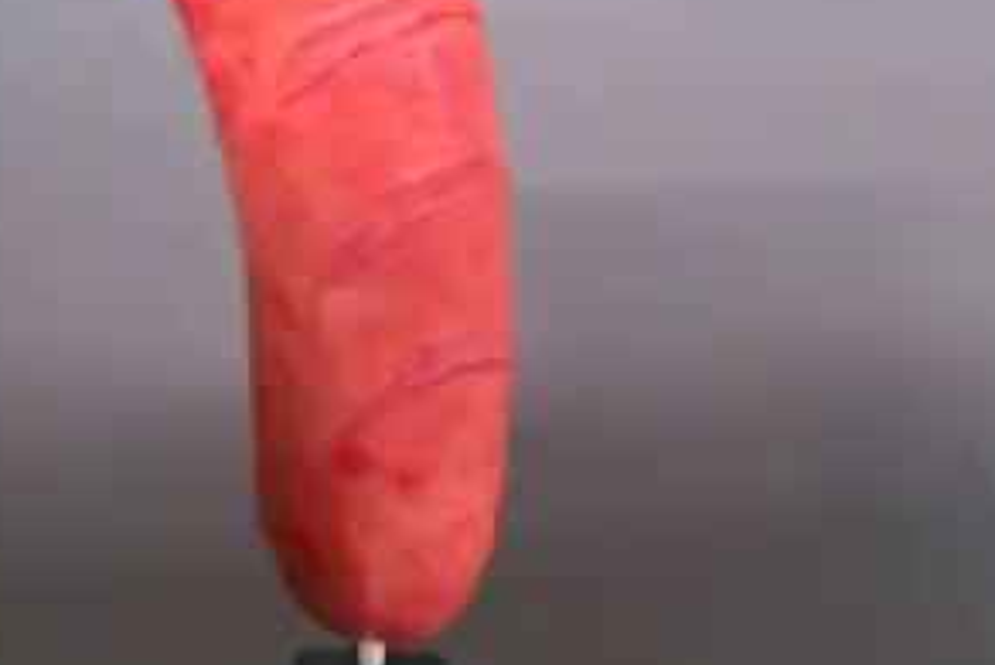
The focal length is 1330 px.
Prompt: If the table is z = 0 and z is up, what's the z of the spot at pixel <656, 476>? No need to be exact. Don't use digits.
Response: zero centimetres

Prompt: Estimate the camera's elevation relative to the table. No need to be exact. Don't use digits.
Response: thirty centimetres

